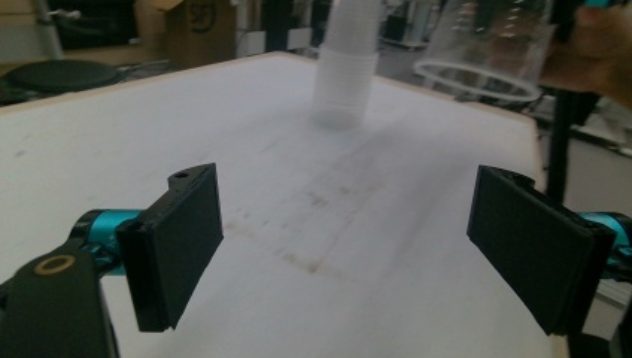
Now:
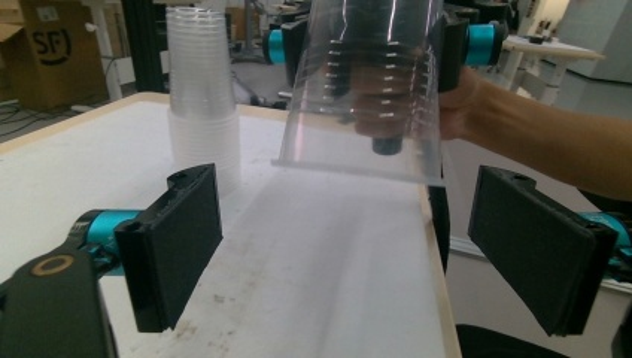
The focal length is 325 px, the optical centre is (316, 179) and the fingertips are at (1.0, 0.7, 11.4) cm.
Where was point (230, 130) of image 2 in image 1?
[368, 69]
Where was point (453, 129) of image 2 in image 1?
[592, 79]
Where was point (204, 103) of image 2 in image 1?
[352, 41]
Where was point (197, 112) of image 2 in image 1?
[345, 48]
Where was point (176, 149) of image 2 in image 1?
[318, 83]
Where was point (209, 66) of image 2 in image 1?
[362, 8]
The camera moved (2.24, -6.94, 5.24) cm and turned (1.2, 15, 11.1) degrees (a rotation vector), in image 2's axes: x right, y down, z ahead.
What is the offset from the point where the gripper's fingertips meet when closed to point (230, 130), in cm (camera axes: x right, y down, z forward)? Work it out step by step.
Same point in image 1: (368, 69)
Lens distortion: small
Corrected for the turn = (368, 69) rotated by (-1.2, -15, -11.1) degrees = (261, 77)
Disparity in y = 77 - 130 = -53 px
Pixels from centre = 77 - 179 = -102 px
Depth = (focal length * move down - pixels from centre * move ahead) / disparity = (325 * (-6.94) - (-102) * 5.24) / (-53) = (-2255.5 - (-534.48)) / (-53) = -1721.02 / (-53) = 32.5 cm
Right of the camera = (x - centre x) * depth / focal length = (230 - 316) * 32.5 / 325 = -8.6 cm
Down from the camera = (y - centre y) * depth / focal length = (130 - 179) * 32.5 / 325 = -4.9 cm
From the fingertips = (right, down, depth) - fingertips = (-8.6, -4.9, 32.5) - (1.0, 0.7, 11.4) = (-9.6, -5.6, 21.1) cm
Between the fingers? no
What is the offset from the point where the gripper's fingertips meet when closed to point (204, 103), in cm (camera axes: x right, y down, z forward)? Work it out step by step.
Same point in image 1: (352, 41)
Lens distortion: small
Corrected for the turn = (352, 41) rotated by (-1.2, -15, -11.1) degrees = (240, 51)
Disparity in y = 51 - 103 = -52 px
Pixels from centre = 51 - 179 = -128 px
Depth = (focal length * move down - pixels from centre * move ahead) / disparity = (325 * (-6.94) - (-128) * 5.24) / (-52) = (-2255.5 - (-670.72)) / (-52) = -1584.78 / (-52) = 30.5 cm
Right of the camera = (x - centre x) * depth / focal length = (204 - 316) * 30.5 / 325 = -10.5 cm
Down from the camera = (y - centre y) * depth / focal length = (103 - 179) * 30.5 / 325 = -7.1 cm
From the fingertips = (right, down, depth) - fingertips = (-10.5, -7.1, 30.5) - (1.0, 0.7, 11.4) = (-11.5, -7.8, 19.1) cm
Between the fingers? no
